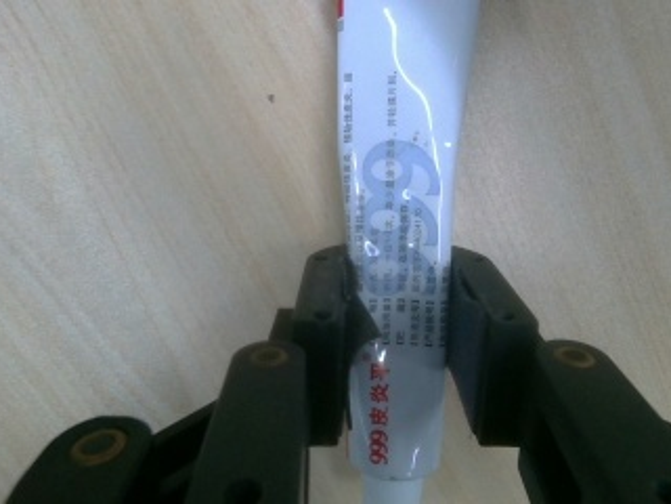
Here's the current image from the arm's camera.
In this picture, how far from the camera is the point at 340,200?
11.6 centimeters.
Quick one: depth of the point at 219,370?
12.5 centimeters.
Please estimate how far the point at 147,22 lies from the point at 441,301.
9.1 centimeters.
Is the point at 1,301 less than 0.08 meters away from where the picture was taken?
Nope.
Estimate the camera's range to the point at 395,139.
8.5 centimeters.
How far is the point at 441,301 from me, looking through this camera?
9.0 centimeters.
